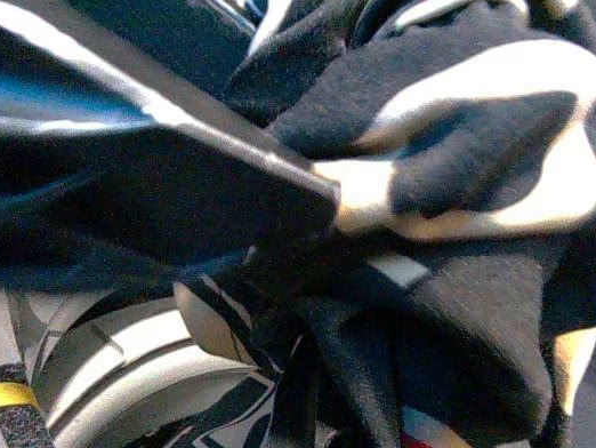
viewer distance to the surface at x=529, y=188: 6 centimetres.
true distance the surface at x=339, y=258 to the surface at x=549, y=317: 3 centimetres.
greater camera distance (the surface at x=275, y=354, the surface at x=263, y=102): The surface at x=275, y=354.
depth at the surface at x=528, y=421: 6 centimetres.
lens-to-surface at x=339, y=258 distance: 6 centimetres.
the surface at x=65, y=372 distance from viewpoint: 34 centimetres.
